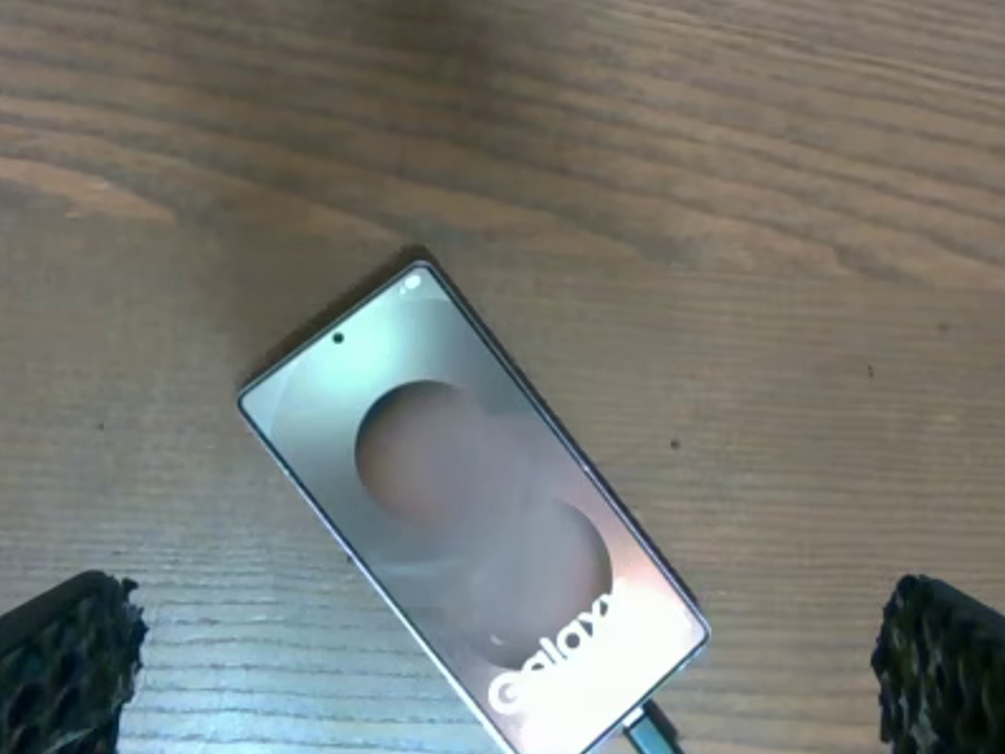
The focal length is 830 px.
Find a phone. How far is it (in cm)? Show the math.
Location: (421, 446)
Edges: (326, 322), (627, 713)
Apparent size = √((627 - 326)² + (713 - 322)²) = 493 px
Real size ≈ 16.5 cm
Distance from the camera = focal length · real size / apparent size = 830 · 16.5 / 493 = 27.8 cm
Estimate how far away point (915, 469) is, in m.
0.317
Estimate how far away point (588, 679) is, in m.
0.275
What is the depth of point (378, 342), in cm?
27.2
